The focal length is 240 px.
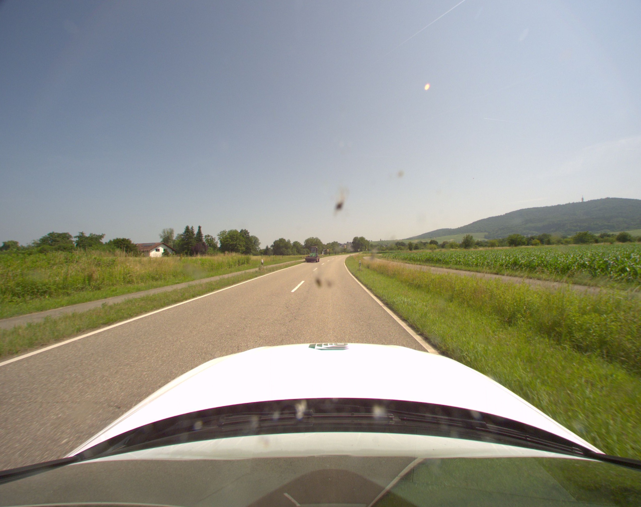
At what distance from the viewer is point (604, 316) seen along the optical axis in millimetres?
3660

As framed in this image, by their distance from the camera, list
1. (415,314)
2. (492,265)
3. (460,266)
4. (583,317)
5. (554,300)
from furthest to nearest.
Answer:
1. (460,266)
2. (492,265)
3. (415,314)
4. (554,300)
5. (583,317)

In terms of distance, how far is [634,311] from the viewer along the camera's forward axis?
12.0 feet

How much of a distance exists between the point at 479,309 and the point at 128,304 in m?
9.62

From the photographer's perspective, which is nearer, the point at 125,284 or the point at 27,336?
the point at 27,336

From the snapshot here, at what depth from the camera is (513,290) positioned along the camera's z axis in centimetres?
504

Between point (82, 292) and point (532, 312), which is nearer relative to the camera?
point (532, 312)

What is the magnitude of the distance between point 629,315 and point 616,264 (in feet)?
33.5

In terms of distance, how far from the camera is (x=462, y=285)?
7433mm

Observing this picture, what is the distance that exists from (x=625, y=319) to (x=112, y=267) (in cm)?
1837

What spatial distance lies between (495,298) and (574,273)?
912 cm

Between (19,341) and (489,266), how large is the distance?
20.2 metres

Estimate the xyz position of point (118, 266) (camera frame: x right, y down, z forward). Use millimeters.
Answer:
(-11091, 736, 12896)

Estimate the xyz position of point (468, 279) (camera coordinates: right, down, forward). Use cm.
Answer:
(454, 87, 760)

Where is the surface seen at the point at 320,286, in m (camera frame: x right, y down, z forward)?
(-0.24, 1.64, 11.73)

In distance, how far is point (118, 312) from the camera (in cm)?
596

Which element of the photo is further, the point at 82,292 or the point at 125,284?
the point at 125,284

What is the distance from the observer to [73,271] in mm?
10520

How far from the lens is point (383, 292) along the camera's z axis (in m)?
8.46

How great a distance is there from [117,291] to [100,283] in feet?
3.80

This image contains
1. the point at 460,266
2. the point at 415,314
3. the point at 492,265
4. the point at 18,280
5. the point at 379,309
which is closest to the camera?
the point at 415,314

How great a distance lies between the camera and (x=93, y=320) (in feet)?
16.7

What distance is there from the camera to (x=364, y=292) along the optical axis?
961 centimetres
